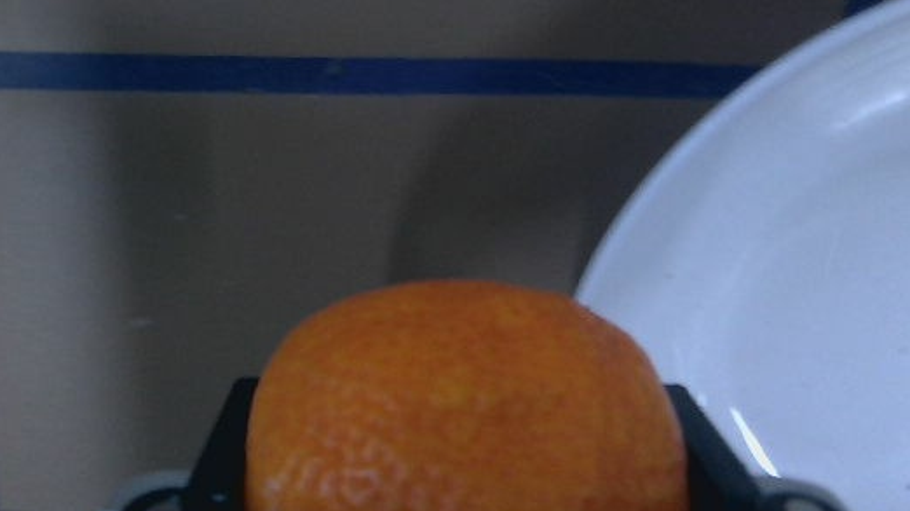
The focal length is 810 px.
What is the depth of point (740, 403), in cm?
23.8
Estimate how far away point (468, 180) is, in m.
0.226
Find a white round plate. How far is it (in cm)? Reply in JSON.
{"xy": [769, 265], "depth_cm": 22.6}
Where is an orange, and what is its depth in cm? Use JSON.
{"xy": [440, 417], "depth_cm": 11.5}
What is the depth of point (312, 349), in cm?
13.1
